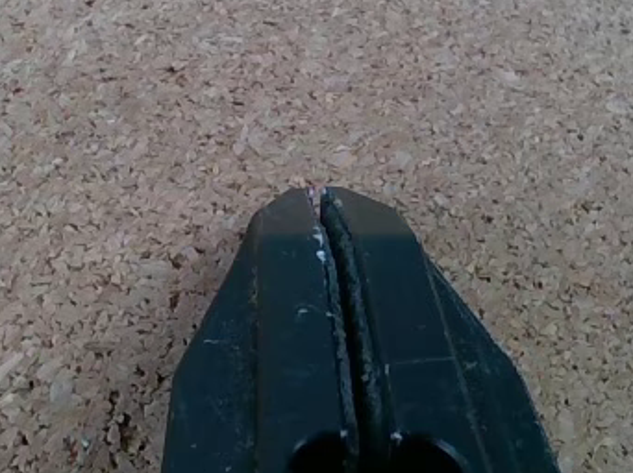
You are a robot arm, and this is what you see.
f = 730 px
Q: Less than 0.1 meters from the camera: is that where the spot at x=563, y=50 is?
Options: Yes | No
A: No
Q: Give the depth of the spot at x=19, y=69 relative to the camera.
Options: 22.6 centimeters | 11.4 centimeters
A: 11.4 centimeters
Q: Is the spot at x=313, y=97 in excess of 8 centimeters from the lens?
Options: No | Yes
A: Yes
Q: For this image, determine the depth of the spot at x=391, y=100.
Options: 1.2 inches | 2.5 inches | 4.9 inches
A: 4.9 inches
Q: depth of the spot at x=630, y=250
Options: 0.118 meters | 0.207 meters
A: 0.118 meters
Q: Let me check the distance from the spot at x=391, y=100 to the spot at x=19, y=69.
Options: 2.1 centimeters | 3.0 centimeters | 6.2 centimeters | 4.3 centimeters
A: 6.2 centimeters
